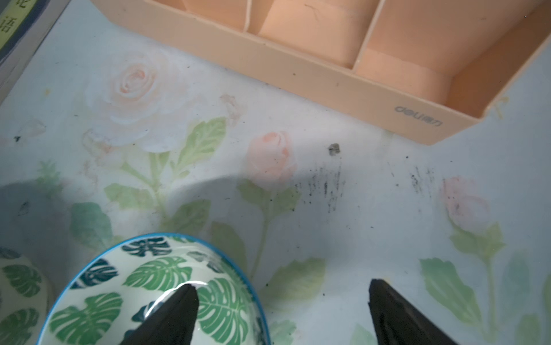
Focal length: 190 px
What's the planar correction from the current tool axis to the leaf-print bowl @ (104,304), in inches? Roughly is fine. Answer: left 4 in, down 1 in
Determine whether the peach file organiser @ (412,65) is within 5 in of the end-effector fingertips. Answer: no
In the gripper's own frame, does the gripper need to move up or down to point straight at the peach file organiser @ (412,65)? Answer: up
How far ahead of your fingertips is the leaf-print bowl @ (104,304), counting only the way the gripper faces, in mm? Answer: 9 mm
